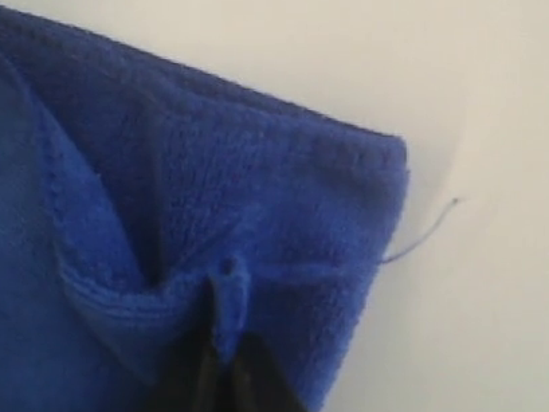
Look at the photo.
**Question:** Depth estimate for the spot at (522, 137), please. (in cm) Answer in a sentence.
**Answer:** The camera depth at the spot at (522, 137) is 13.0 cm.

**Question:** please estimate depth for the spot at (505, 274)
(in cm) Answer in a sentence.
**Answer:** The camera sees the spot at (505, 274) at a depth of 12.9 cm.

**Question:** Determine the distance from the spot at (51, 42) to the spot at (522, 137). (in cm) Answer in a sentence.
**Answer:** The vector from the spot at (51, 42) to the spot at (522, 137) has a length of 10.4 cm.

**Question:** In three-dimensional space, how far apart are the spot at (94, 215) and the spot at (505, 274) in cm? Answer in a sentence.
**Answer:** A string stretched from the spot at (94, 215) to the spot at (505, 274) would measure 8.3 cm.

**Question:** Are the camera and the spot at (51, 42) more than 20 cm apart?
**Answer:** No.

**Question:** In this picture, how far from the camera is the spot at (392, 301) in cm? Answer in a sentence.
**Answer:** The spot at (392, 301) sits 13.5 cm from the camera.

